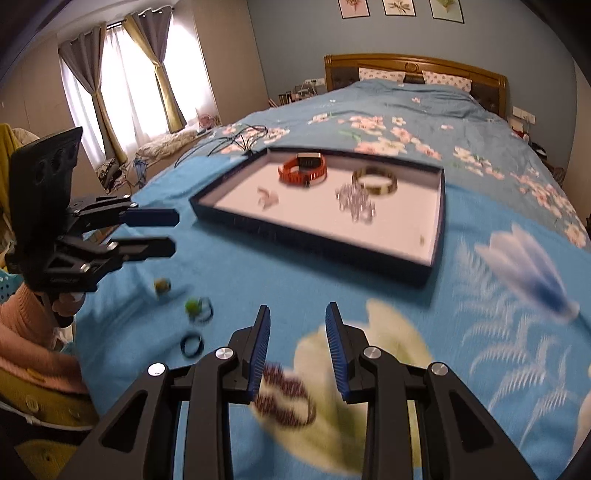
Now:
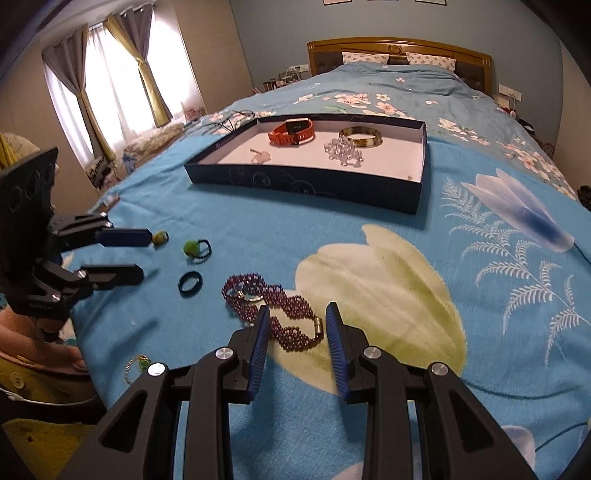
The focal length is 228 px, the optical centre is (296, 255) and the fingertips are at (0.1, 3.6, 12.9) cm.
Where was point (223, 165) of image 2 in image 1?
[227, 212]
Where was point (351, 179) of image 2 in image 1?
[361, 251]
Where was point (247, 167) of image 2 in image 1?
[252, 220]
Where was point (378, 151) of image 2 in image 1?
[391, 203]
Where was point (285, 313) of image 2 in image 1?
[282, 392]
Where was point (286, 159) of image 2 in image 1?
[294, 207]
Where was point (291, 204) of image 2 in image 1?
[297, 265]
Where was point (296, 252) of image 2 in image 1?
[297, 327]
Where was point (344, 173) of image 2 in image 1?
[353, 246]
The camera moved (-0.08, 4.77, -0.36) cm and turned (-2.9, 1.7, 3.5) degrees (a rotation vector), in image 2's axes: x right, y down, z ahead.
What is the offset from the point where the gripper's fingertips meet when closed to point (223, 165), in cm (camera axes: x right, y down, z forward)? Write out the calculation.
Match in image 1: (227, 212)
Lens distortion: too large to triangulate
Depth ≈ 23.7 cm
Right of the camera ≈ -8.4 cm
Down from the camera ≈ -10.4 cm
From the fingertips = (right, down, depth) - fingertips = (-8.4, -10.4, 23.7) - (0.1, 3.6, 12.9) = (-8.5, -14.0, 10.8) cm
Between the fingers? no
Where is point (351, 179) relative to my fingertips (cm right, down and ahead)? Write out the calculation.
Match in image 1: (361, 251)
Lens distortion: too large to triangulate
Depth ≈ 17.6 cm
Right of the camera ≈ 4.5 cm
Down from the camera ≈ -6.3 cm
From the fingertips = (right, down, depth) - fingertips = (4.5, -6.3, 17.6) - (0.1, 3.6, 12.9) = (4.4, -9.9, 4.7) cm
Between the fingers? no
